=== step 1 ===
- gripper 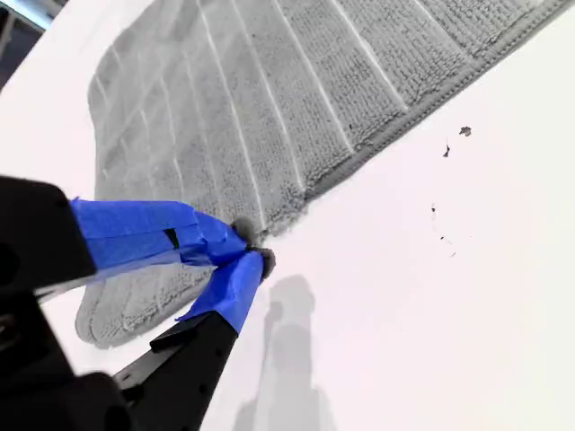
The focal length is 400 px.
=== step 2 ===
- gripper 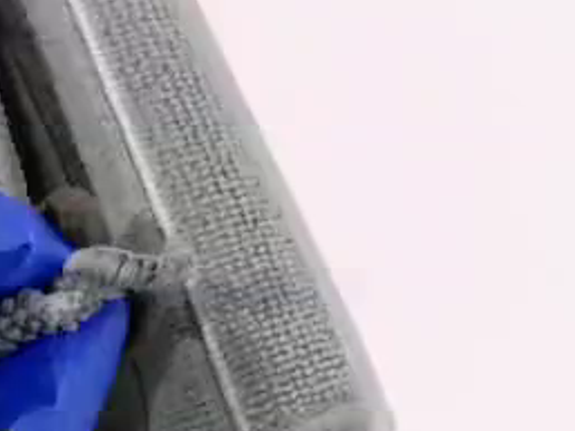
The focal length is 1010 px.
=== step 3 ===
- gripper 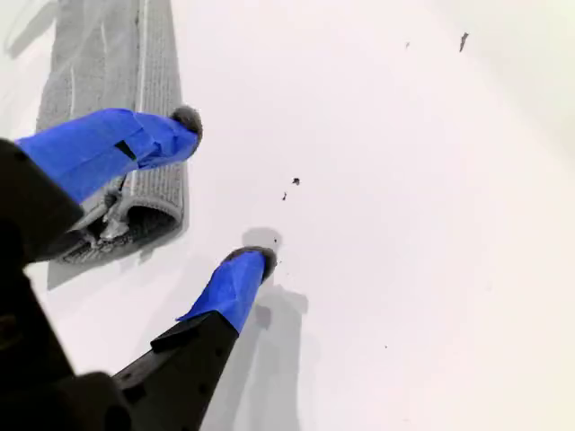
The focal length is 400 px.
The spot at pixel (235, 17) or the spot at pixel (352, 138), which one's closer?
the spot at pixel (352, 138)
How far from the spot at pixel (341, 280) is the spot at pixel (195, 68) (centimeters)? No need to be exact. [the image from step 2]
approx. 4 centimeters
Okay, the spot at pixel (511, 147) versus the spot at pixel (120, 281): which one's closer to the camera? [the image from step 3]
the spot at pixel (511, 147)
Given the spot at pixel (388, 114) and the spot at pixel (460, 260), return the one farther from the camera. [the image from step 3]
the spot at pixel (388, 114)
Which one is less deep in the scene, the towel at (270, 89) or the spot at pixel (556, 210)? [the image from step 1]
the spot at pixel (556, 210)
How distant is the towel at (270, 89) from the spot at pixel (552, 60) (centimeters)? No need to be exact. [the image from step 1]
approx. 10 centimeters
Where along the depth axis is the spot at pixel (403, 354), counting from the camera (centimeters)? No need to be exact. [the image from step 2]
approx. 14 centimeters
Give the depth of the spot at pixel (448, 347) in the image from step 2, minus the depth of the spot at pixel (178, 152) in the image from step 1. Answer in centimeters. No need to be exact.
-6 centimeters
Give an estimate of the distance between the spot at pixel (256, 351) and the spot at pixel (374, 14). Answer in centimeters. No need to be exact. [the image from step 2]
approx. 5 centimeters
